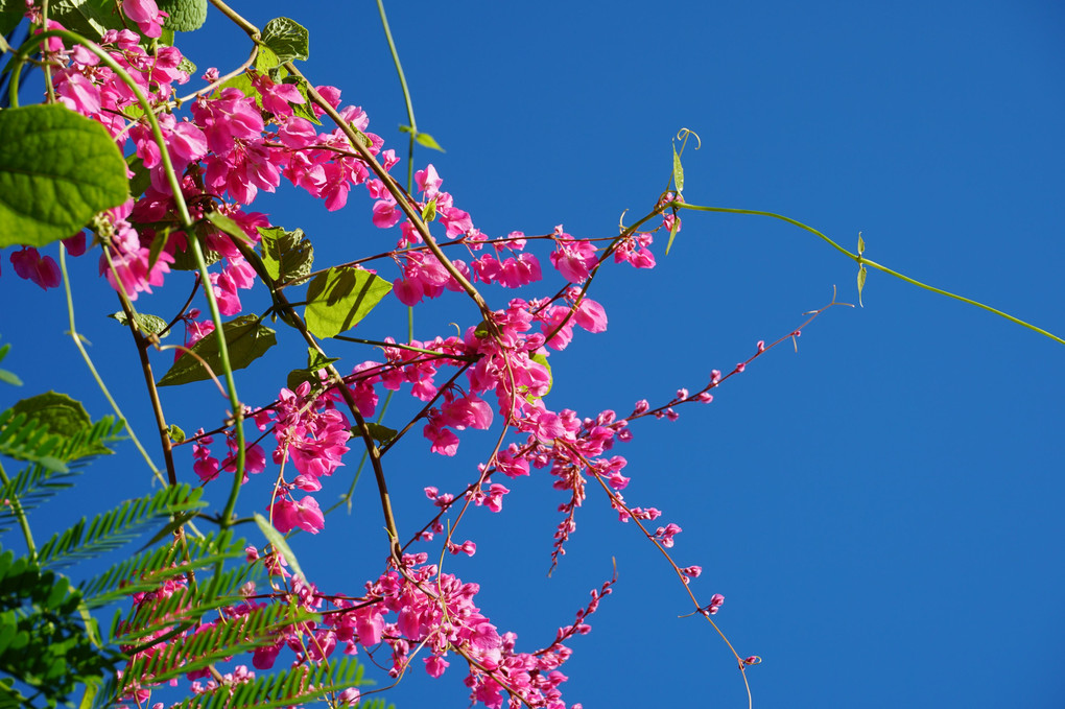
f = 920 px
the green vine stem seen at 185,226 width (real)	0.2 inches
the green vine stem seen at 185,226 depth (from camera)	18.0 inches
